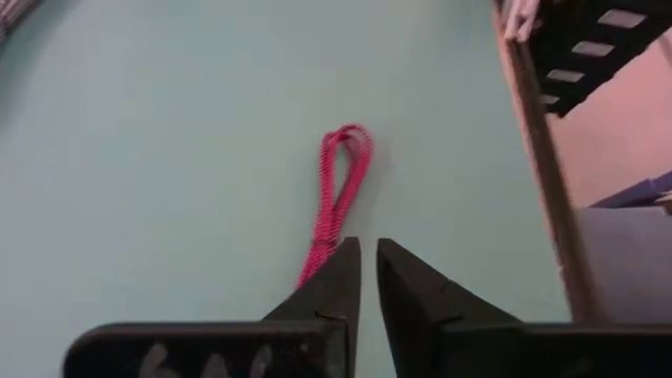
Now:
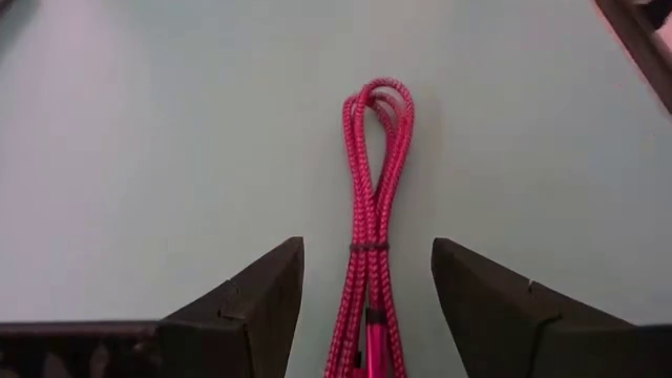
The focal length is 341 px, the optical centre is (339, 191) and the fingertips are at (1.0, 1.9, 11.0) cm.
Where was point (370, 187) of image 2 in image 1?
[333, 200]
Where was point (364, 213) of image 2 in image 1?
[325, 219]
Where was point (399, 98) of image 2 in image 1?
[363, 139]
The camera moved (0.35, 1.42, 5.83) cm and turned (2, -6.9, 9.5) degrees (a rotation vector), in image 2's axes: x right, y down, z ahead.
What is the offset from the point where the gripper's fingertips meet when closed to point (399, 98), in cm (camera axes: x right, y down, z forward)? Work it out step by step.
Match in image 1: (363, 139)
Lens distortion: small
Corrected for the turn = (363, 139) rotated by (-2, 6.9, -9.5) degrees = (396, 144)
Disparity in y = 144 − 98 = 46 px
Pixels from centre = 144 − 191 = -47 px
Depth = (focal length × move down − pixels from centre × move ahead) / disparity = (341 × 1.42 − (-47) × 5.83) / 46 = (484.22 − (-274.01)) / 46 = 758.23 / 46 = 16.5 cm
Right of the camera = (x − centre x) × depth / focal length = (399 − 339) × 16.5 / 341 = 2.9 cm
Down from the camera = (y − centre y) × depth / focal length = (98 − 191) × 16.5 / 341 = -4.5 cm
From the fingertips = (right, down, depth) − fingertips = (2.9, -4.5, 16.5) − (1.0, 1.9, 11.0) = (1.9, -6.4, 5.5) cm
Between the fingers? no
